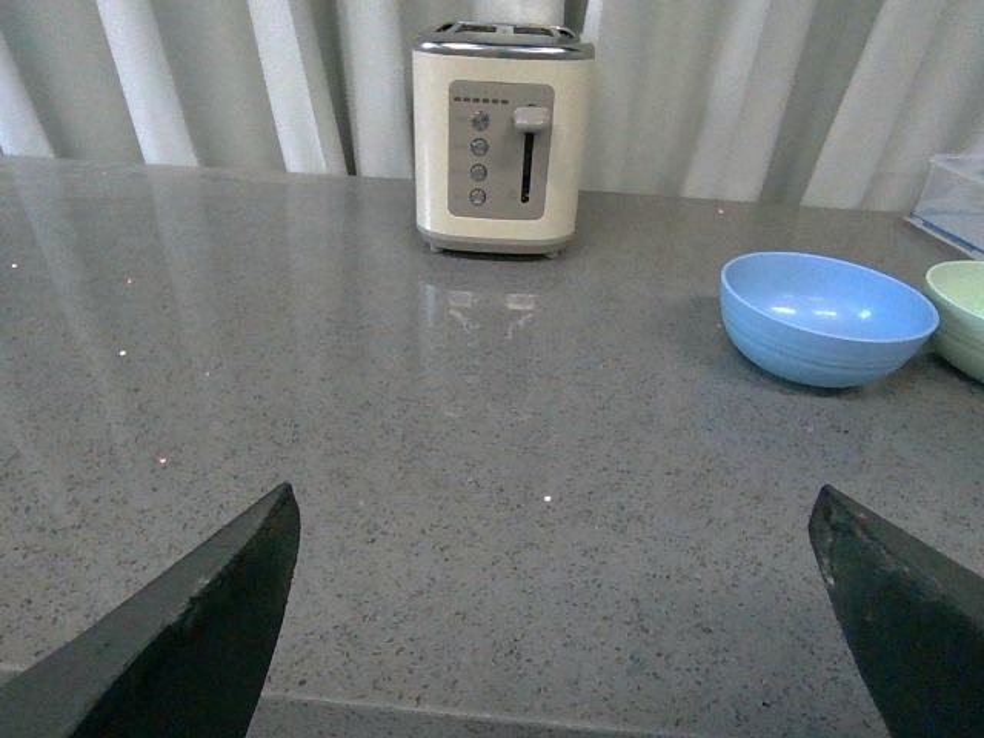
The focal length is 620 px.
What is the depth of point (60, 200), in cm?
67.9
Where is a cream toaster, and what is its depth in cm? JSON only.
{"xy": [500, 88], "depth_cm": 48.1}
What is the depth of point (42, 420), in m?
0.35
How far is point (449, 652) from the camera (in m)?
0.24
